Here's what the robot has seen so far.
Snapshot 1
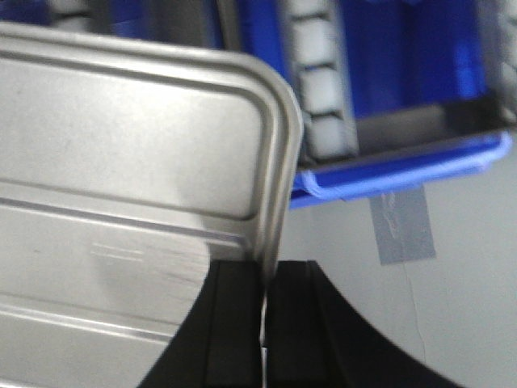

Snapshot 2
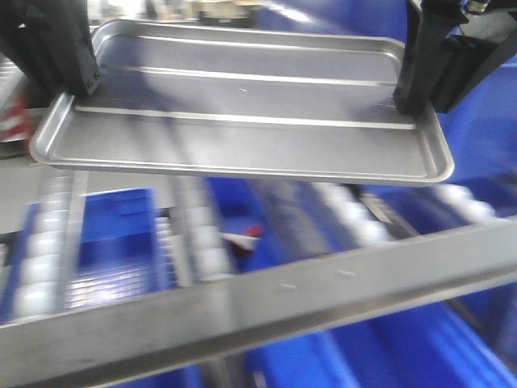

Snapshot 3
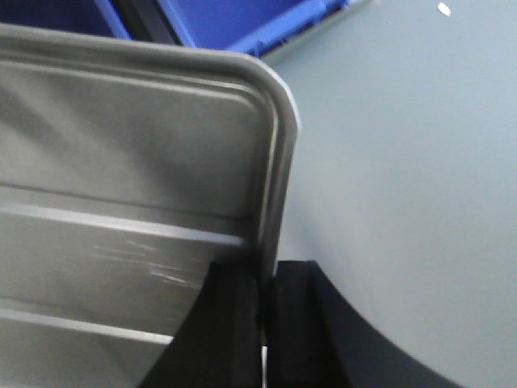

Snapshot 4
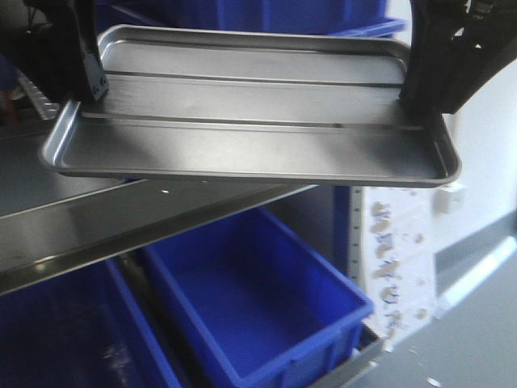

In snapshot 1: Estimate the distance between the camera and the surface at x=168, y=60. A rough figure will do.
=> Somewhere near 12 centimetres.
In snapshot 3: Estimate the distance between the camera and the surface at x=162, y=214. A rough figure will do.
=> About 12 centimetres from the camera.
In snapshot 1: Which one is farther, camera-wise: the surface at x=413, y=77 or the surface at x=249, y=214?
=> I think the surface at x=413, y=77.
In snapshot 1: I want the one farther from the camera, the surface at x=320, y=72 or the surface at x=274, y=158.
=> The more distant is the surface at x=320, y=72.
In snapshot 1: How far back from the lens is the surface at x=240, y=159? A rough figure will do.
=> The depth is 12 centimetres.
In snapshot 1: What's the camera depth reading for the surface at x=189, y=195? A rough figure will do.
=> I'd estimate 13 centimetres.
